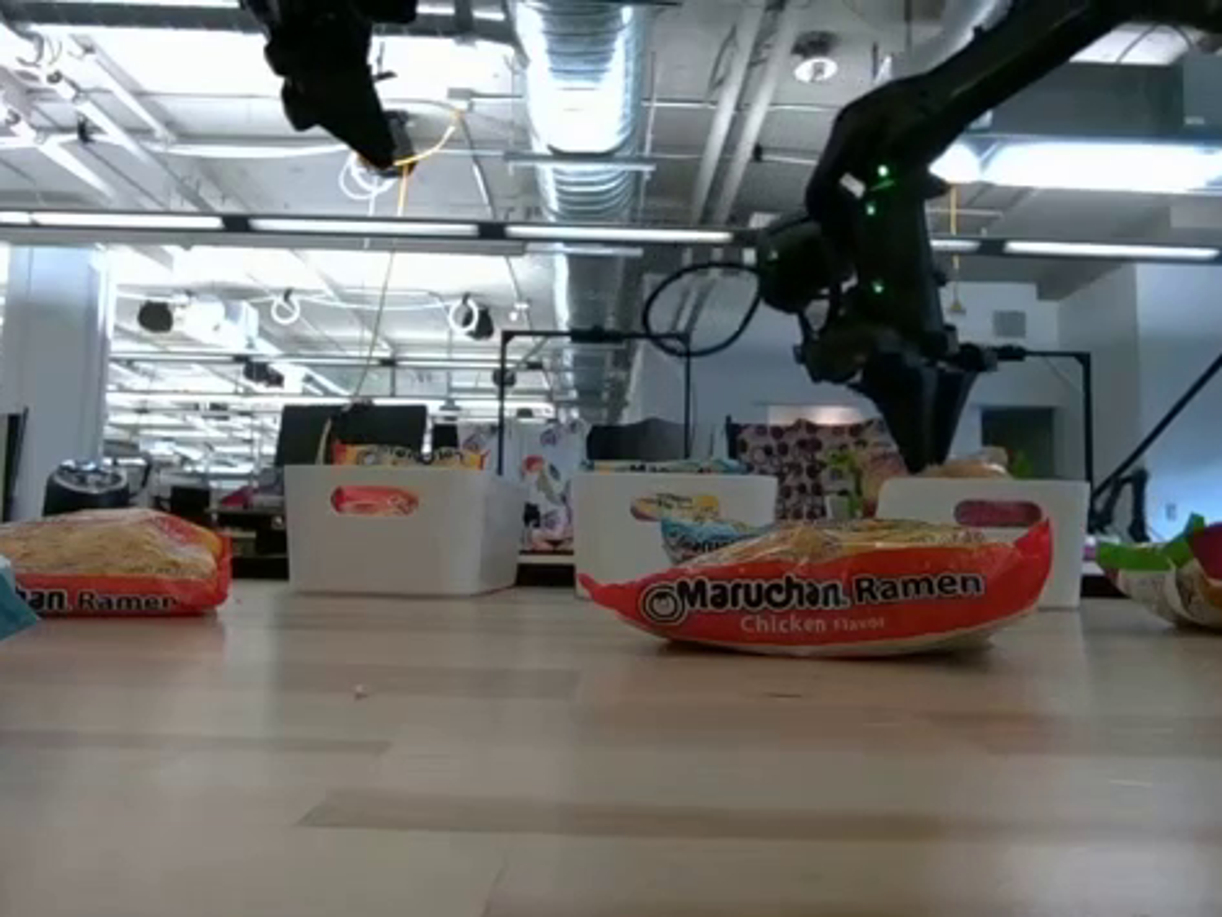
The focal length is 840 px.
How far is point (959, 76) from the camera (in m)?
0.59
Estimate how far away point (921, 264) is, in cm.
60.2
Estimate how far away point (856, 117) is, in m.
0.62
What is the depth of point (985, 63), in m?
0.58
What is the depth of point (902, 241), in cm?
60.7
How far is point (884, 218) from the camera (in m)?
0.61
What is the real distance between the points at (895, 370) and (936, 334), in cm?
5.2
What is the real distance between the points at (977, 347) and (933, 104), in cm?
17.9
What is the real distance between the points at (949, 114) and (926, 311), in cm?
14.1
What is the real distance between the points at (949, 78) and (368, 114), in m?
0.40
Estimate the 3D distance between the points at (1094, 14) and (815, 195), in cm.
20.3
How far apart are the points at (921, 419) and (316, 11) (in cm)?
47.2
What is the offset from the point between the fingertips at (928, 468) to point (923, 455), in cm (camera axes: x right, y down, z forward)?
-1.1, -0.9, -1.9
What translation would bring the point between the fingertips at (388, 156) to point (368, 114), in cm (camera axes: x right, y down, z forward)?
-0.7, -1.9, -2.4
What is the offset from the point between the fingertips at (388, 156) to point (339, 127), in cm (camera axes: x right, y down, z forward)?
-3.5, -2.1, 0.3
